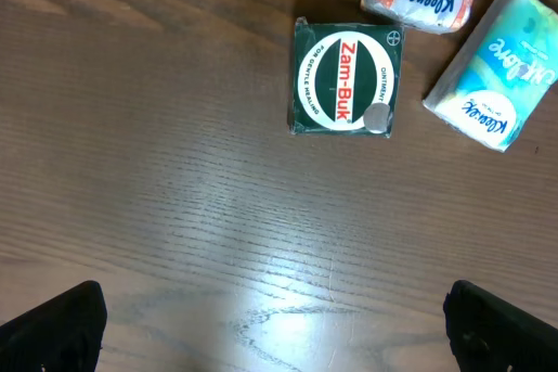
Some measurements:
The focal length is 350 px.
| the square dark-green Zam-Buk ointment box width | 5.9 centimetres |
| the square dark-green Zam-Buk ointment box depth (from camera) | 20.1 centimetres |
